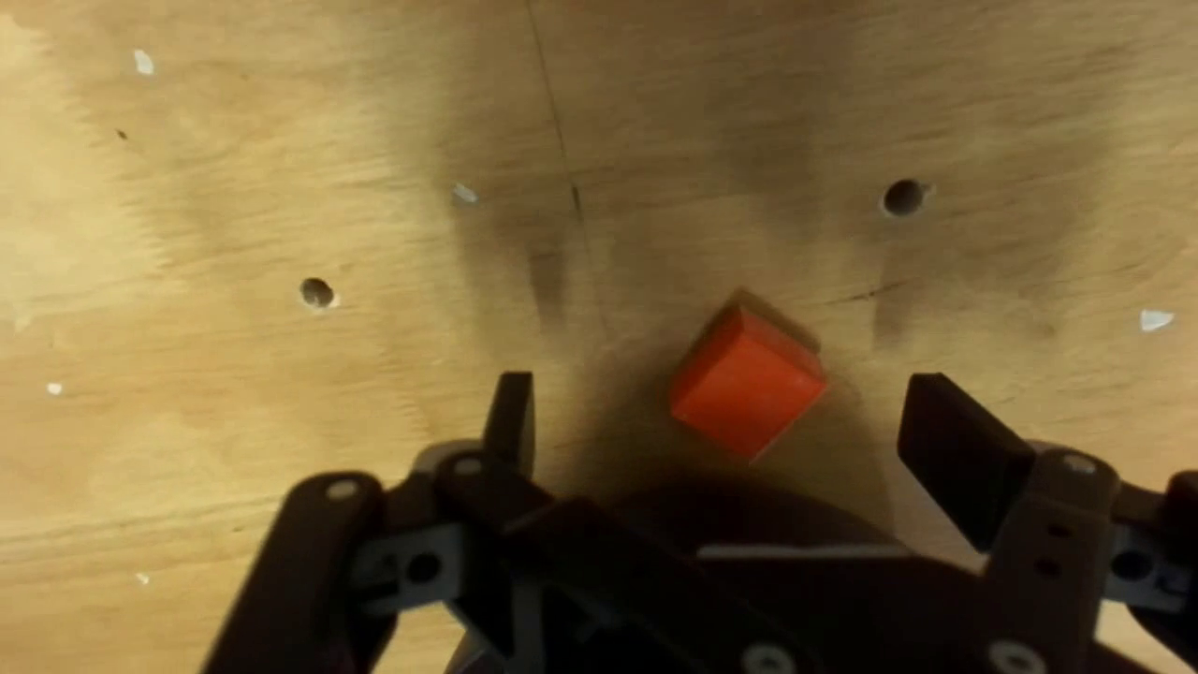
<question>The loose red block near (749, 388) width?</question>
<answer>3.5 centimetres</answer>
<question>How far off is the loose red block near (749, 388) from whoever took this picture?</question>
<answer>18.1 centimetres</answer>
